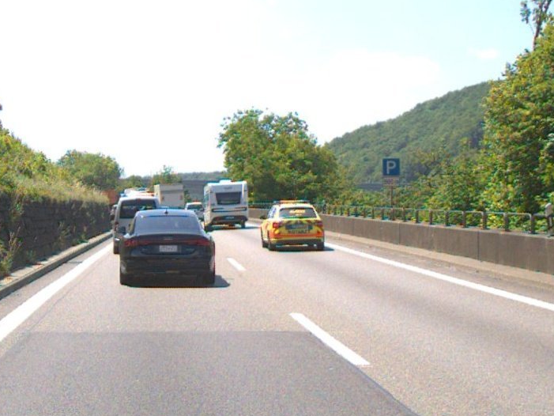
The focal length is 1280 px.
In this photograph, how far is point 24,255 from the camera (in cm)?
2956

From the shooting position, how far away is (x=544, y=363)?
42.9 feet

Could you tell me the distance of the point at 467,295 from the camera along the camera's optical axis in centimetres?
2223

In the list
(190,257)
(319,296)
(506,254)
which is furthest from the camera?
(506,254)

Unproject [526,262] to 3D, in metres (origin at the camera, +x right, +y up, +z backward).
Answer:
(5.15, -1.07, -27.12)

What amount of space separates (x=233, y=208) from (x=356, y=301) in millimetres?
52540

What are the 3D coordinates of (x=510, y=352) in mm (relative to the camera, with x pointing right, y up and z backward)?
(2452, -1452, -13845)

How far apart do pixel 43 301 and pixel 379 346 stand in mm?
8087

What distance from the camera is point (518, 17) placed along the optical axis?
166ft

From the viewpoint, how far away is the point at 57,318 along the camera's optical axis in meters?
17.5

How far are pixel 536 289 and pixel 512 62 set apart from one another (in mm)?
20030

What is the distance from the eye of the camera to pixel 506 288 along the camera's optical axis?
23.9m

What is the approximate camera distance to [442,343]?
14813 mm

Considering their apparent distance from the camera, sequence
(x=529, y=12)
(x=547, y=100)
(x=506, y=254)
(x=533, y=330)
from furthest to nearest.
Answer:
(x=529, y=12) > (x=547, y=100) > (x=506, y=254) > (x=533, y=330)

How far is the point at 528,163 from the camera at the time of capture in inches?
1541

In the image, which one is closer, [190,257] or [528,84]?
[190,257]

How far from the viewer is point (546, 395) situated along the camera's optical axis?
1074 centimetres

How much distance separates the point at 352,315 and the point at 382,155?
2608 centimetres

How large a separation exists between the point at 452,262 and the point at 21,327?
644 inches

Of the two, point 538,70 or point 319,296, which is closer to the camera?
point 319,296

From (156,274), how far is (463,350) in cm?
1074

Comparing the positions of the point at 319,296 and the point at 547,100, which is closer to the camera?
the point at 319,296

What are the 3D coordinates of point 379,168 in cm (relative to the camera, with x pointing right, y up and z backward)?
(348, 127, -4414)
